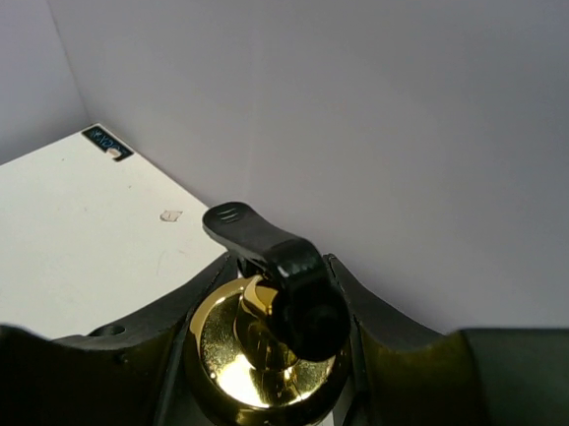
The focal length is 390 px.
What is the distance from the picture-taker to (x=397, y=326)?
78mm

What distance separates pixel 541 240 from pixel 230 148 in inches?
14.71

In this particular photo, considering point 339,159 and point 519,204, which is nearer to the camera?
point 519,204

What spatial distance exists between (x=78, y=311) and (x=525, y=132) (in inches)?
19.52

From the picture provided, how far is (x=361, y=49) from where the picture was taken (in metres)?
0.335

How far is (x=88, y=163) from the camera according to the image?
0.635m

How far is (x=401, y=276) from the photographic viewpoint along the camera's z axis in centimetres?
45.9

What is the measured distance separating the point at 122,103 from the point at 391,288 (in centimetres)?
50.1

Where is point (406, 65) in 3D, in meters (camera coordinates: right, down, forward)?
(0.100, -0.122, 0.316)

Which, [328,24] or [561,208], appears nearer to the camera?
[561,208]

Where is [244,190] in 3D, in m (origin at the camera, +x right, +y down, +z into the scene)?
(-0.057, -0.032, 0.555)

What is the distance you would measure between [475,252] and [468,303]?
0.241 feet

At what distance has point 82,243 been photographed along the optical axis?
0.528 meters

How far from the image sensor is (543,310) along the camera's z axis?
1.130ft

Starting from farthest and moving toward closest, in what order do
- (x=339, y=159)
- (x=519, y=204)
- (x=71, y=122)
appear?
(x=71, y=122)
(x=339, y=159)
(x=519, y=204)

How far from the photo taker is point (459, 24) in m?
0.274

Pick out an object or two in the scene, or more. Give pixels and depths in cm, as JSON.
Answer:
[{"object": "glossy black lever", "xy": [277, 263], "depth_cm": 7.0}]

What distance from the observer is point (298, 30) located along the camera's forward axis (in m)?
0.366
